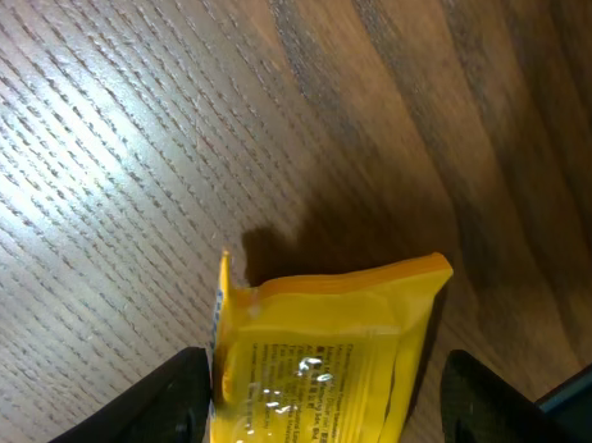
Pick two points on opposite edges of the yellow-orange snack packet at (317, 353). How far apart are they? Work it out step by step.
True size ≈ 5.0 cm
Edge pixels: (214, 353), (419, 353)
Apparent size = 419 - 214 = 205 px
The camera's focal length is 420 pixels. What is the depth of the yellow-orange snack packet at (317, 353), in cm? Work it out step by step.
Depth = focal length · true size / apparent size = 420 · 5.0 / 205 = 10.2 cm
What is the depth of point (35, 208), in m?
0.105
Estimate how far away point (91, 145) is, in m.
0.101
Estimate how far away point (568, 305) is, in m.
0.123
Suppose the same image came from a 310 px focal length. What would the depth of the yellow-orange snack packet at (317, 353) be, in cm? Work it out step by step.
Depth = focal length · true size / apparent size = 310 · 5.0 / 205 = 7.6 cm
